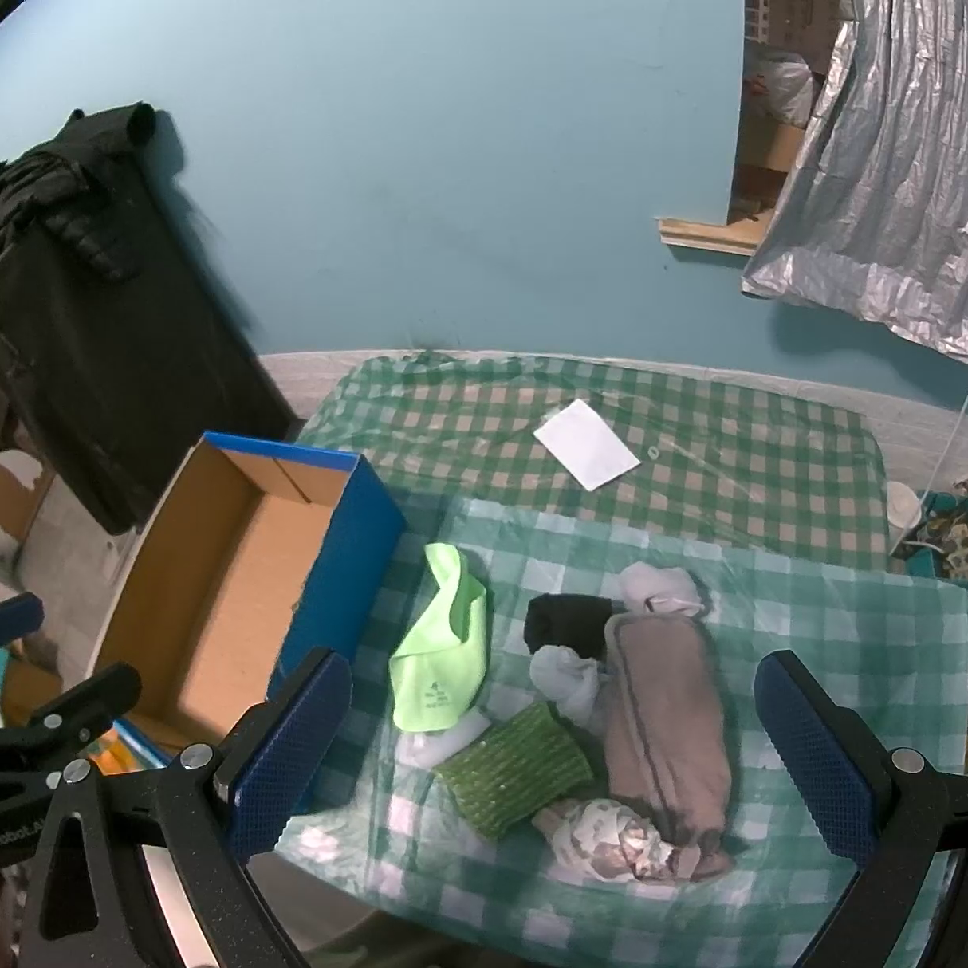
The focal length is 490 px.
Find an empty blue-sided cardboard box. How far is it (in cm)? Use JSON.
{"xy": [238, 573], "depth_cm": 45.8}
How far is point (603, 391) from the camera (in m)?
0.931
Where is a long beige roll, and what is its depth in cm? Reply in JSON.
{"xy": [665, 717], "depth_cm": 31.3}
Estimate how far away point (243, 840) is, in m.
0.056
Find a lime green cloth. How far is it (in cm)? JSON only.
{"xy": [441, 657], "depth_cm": 39.9}
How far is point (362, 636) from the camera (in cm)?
41.7
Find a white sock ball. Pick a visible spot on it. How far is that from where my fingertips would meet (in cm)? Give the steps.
Where the fingertips would meet: pixel (556, 651), depth ≈ 12.9 cm
White sock ball: pixel (567, 678), depth ≈ 33.3 cm
Forward = object depth - fingertip depth = 33.3 - 12.9 = 20.4 cm
Right of the fingertips ≈ 0.9 cm
Down from the fingertips ≈ 7.8 cm
Distance = sqrt(forward^2 + right^2 + down^2) = sqrt(20.4^2 + 0.9^2 + 7.8^2) = 21.9 cm
